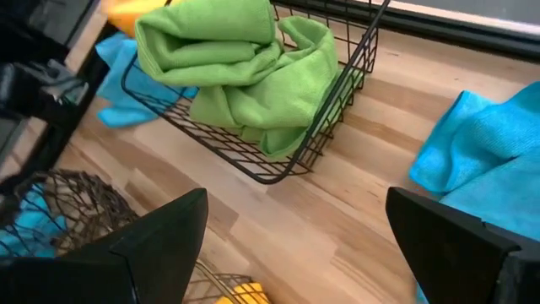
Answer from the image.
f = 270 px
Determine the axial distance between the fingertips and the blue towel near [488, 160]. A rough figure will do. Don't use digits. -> One hundred fifty-three millimetres
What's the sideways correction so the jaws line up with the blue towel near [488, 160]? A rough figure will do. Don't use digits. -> Right two hundred millimetres
